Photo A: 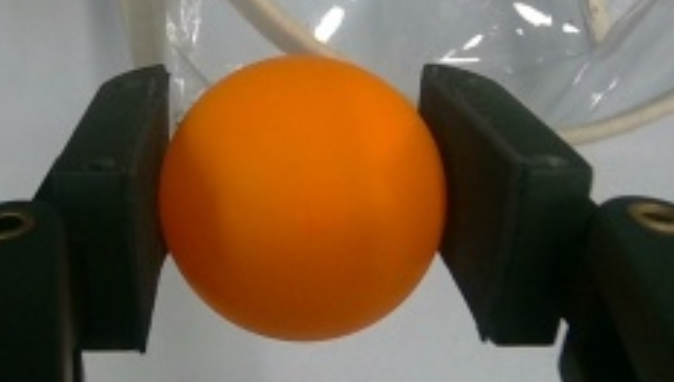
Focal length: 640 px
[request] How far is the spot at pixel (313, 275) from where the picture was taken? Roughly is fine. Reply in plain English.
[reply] In this image, the depth of the spot at pixel (313, 275) is roughly 9 cm.
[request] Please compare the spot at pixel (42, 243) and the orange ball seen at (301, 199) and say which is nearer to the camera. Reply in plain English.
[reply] The spot at pixel (42, 243) and the orange ball seen at (301, 199) differ in depth, and the closer of them is the spot at pixel (42, 243).
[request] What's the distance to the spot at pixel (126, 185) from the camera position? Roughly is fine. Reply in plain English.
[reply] The spot at pixel (126, 185) lies at roughly 7 cm from the camera.
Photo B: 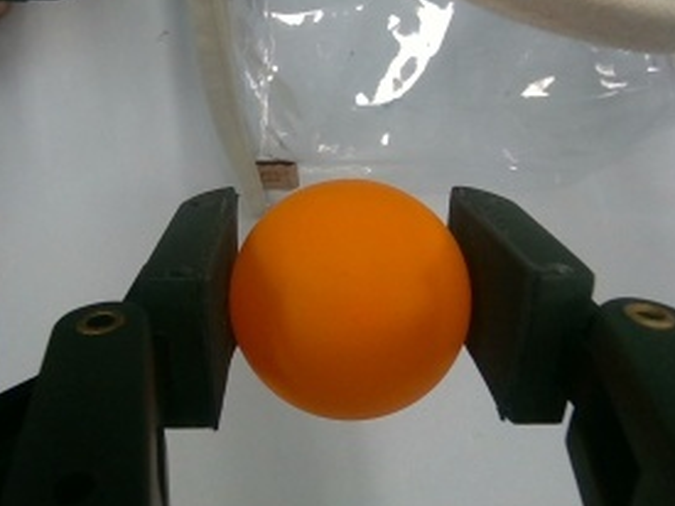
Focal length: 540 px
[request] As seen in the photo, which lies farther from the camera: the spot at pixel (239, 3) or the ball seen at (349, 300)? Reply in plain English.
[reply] As for the spot at pixel (239, 3) and the ball seen at (349, 300), the farther away is the spot at pixel (239, 3).
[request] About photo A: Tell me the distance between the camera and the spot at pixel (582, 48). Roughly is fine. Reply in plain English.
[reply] The distance between the lens and the spot at pixel (582, 48) is 34 cm.
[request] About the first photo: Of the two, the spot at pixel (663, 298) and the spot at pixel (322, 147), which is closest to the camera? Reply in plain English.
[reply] Out of the spot at pixel (663, 298) and the spot at pixel (322, 147), closest to the camera is the spot at pixel (663, 298).
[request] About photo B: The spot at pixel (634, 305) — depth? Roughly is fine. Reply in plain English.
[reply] Along the camera's viewing axis, the spot at pixel (634, 305) is 8 cm out.
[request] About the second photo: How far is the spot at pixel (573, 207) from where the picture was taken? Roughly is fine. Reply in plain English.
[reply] The photo places the spot at pixel (573, 207) at a depth of 27 cm.
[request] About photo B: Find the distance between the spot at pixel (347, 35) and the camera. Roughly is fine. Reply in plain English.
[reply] The z-distance from the camera to the spot at pixel (347, 35) is 30 cm.
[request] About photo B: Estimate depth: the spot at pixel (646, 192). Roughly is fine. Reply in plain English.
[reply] Measured from the camera, the spot at pixel (646, 192) is 27 cm away.
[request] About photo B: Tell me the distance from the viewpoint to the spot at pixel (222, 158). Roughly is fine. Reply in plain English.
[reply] Along the camera's viewing axis, the spot at pixel (222, 158) is 29 cm out.
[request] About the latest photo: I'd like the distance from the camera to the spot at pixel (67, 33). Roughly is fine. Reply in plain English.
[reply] From the lens, the spot at pixel (67, 33) is about 31 cm away.
